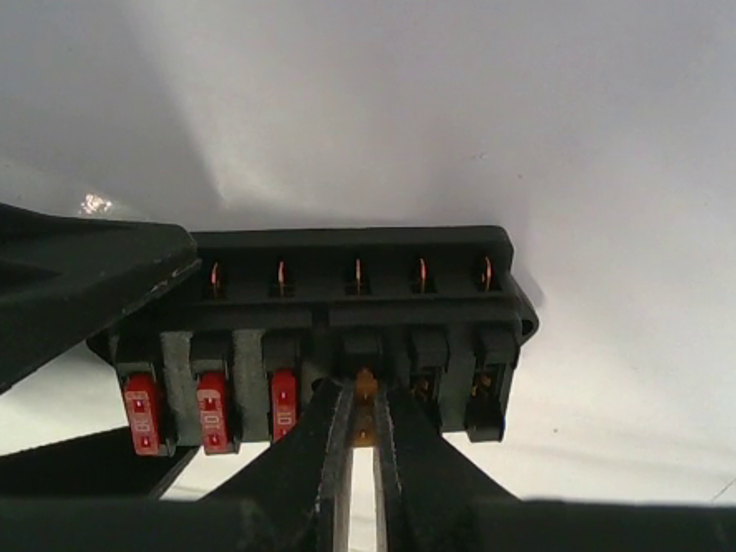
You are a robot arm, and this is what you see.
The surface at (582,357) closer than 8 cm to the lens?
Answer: no
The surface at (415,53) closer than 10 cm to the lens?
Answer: no
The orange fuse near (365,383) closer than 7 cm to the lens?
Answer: no
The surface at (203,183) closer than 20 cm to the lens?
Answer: yes
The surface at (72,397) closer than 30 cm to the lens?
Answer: yes
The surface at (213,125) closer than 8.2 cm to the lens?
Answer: no
